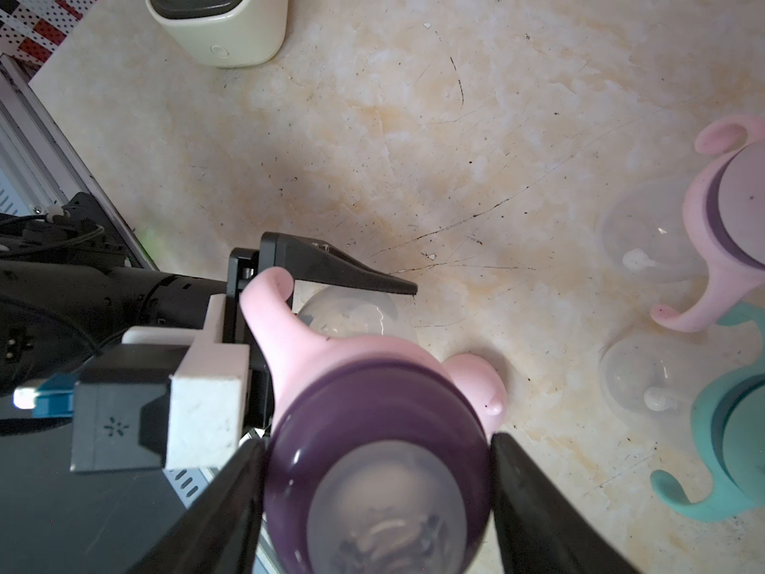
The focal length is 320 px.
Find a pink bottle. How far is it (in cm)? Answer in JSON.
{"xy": [742, 182], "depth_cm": 16.0}
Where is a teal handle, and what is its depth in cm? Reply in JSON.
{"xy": [726, 501], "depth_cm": 18.6}
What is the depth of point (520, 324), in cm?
31.2
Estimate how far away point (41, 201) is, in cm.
39.9
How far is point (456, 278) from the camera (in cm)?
32.3
